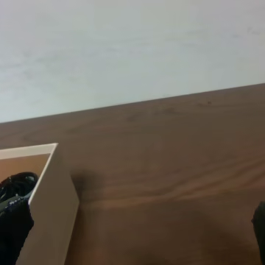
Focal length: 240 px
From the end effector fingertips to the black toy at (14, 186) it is 8.7 in.
